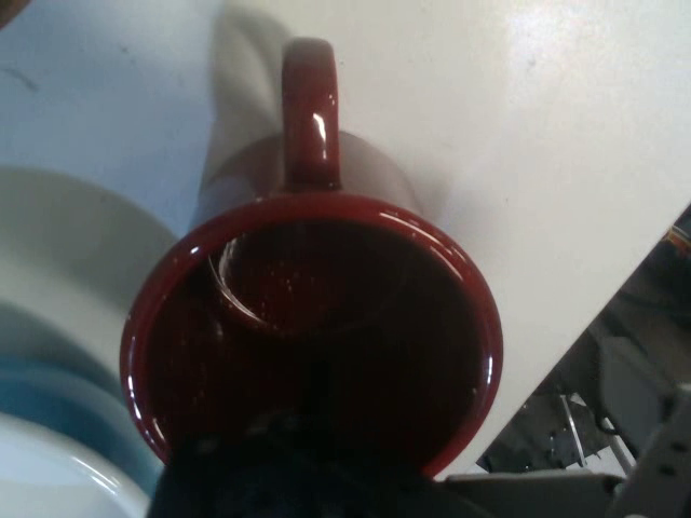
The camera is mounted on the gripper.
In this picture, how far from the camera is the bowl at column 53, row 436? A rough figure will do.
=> 8 inches
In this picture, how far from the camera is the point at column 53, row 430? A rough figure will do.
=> 8 inches
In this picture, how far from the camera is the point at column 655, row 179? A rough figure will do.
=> 10 inches
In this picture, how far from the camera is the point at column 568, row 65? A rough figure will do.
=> 9 inches
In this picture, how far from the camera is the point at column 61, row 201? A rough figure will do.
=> 9 inches
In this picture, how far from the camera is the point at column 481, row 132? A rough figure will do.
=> 9 inches
